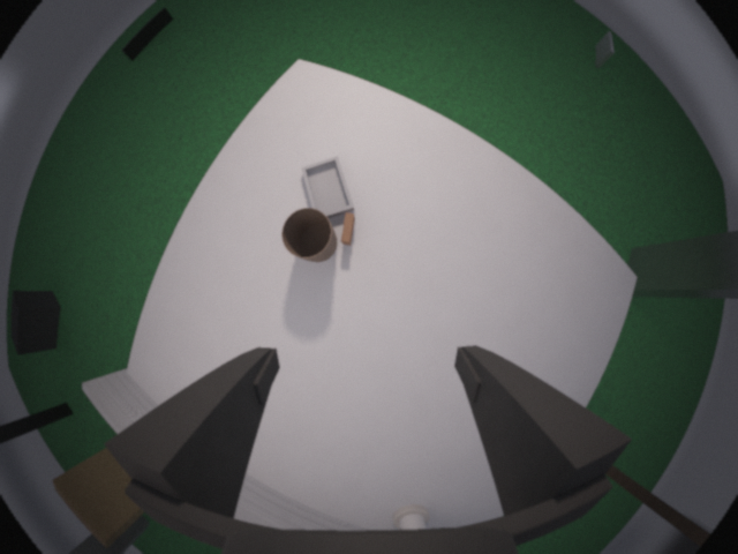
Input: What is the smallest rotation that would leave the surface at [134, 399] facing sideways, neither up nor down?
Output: 0°
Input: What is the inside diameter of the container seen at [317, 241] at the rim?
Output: 8 centimeters
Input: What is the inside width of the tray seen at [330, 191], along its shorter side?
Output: 6 centimeters
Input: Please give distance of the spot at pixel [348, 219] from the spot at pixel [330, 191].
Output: 8 centimeters
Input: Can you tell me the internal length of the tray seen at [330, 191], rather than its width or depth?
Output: 10 centimeters
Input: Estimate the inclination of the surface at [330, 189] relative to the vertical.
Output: 90°
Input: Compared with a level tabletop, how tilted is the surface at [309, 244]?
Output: 0°
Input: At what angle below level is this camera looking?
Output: 88°
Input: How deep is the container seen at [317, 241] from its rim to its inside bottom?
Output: 10 centimeters
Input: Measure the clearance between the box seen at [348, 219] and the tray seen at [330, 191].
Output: 1 centimeter
